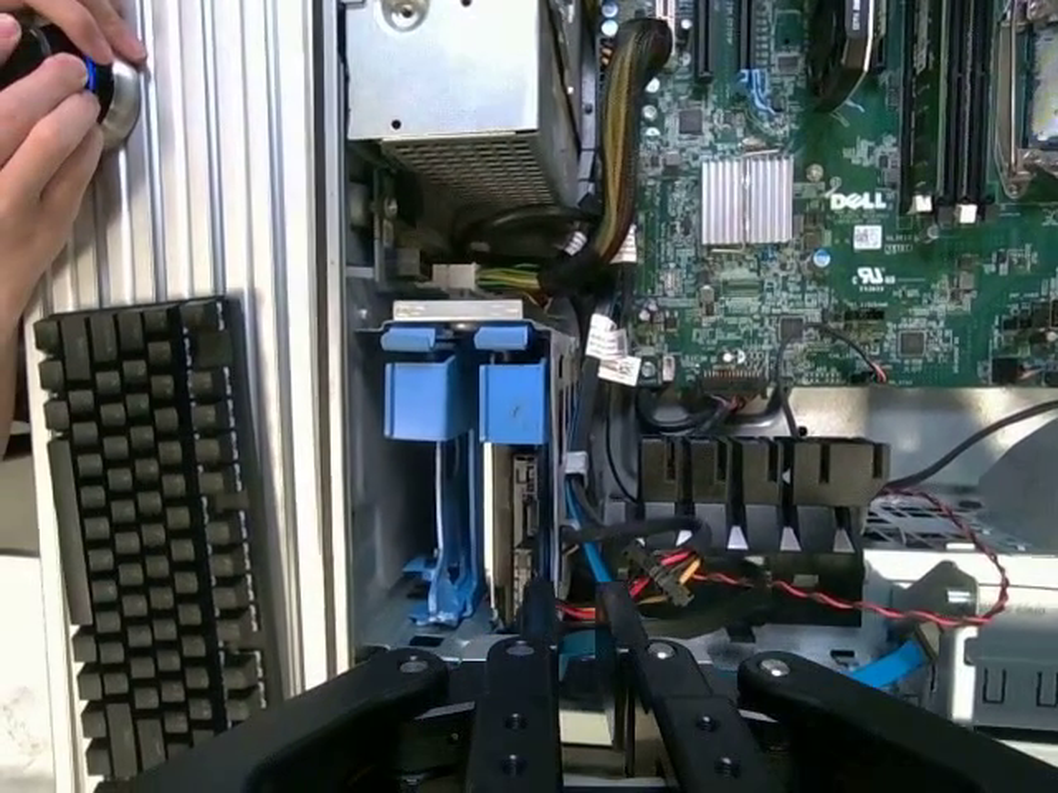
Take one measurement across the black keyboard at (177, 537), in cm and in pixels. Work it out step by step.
Actual size: about 12.3 cm
Opposite edges: (62, 550), (263, 528)
Apparent size = sqrt((263 - 62)^2 + (550 - 528)^2) = 202 px
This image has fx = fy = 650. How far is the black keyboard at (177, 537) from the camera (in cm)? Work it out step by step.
Depth = focal length * actual size / apparent size = 650 * 12.3 / 202 = 39.6 cm
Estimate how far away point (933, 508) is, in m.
0.31
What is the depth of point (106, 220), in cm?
41.0
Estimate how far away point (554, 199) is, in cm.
28.1
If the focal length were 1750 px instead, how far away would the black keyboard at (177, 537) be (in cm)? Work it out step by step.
Depth = focal length * actual size / apparent size = 1750 * 12.3 / 202 = 106.6 cm
